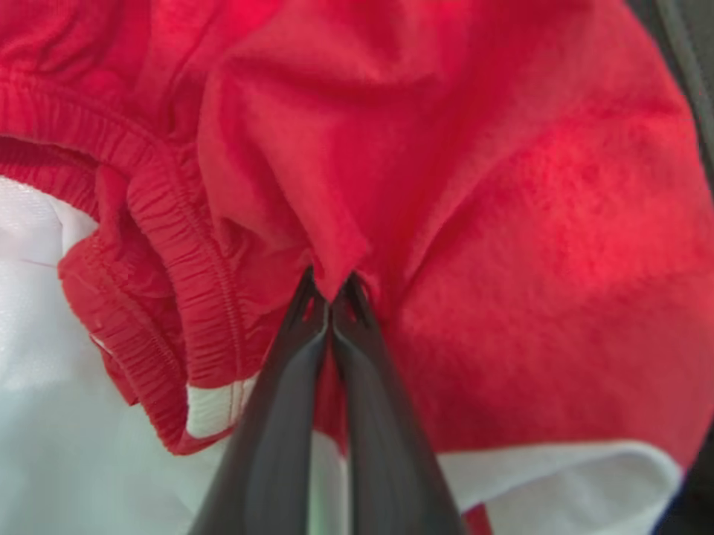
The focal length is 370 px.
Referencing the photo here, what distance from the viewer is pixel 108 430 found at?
13.3 centimetres

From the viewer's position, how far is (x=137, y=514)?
133 mm

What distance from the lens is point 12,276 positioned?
4.83 inches

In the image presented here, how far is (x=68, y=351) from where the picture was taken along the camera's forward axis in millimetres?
130

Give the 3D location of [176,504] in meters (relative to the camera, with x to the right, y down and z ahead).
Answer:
(-0.073, 0.096, 0.141)

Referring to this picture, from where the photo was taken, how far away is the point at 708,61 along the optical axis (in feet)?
0.68

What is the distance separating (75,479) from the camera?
12.3cm

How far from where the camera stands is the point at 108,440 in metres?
0.13

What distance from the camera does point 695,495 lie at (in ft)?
0.85

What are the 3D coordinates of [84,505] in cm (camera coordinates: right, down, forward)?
(-10.0, 8.9, 12.3)

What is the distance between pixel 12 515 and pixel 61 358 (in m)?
0.05

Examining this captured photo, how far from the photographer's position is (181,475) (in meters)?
0.14

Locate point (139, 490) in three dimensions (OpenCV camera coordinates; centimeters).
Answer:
(-8.5, 8.8, 13.5)
